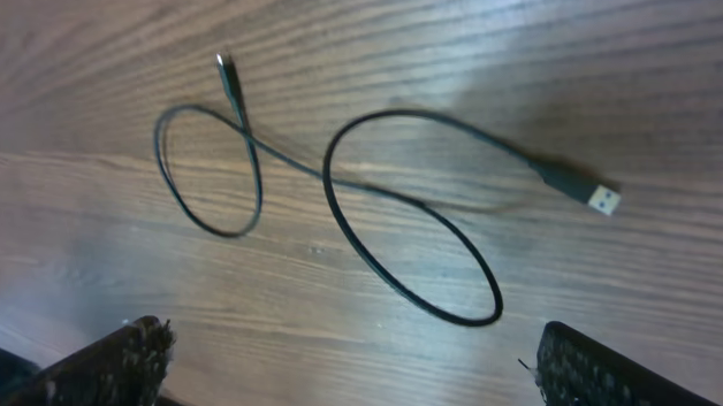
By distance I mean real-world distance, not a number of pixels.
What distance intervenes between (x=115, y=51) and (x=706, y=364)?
1.575 feet

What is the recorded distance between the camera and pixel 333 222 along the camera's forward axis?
0.291 m

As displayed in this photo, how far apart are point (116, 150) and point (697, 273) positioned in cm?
46.4

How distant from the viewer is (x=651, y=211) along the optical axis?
20.2cm

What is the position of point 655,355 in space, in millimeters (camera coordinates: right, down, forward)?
(183, 95, 232)

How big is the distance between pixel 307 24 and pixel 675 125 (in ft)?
0.692

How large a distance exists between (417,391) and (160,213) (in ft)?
0.985

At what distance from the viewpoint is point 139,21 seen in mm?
290

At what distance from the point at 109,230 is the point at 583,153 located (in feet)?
1.549

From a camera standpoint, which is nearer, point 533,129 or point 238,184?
point 533,129

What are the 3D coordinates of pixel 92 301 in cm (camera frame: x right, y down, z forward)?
(-37.6, 13.8, 51.6)

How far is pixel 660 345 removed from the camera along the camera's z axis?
22.8 cm

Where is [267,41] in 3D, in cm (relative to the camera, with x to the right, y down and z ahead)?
(-6.4, -11.0, 25.4)

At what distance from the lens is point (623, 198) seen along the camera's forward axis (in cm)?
20.5

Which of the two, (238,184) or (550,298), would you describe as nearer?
(550,298)

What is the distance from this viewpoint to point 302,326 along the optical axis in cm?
35.5

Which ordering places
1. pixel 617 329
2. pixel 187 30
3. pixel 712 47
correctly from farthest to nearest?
pixel 187 30
pixel 617 329
pixel 712 47

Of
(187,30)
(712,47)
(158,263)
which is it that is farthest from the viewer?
(158,263)

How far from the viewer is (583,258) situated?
22.6 cm

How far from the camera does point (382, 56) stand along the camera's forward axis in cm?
22.7

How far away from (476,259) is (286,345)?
0.224 meters

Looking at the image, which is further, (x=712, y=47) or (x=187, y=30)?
(x=187, y=30)

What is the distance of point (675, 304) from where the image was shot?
21.5 centimetres
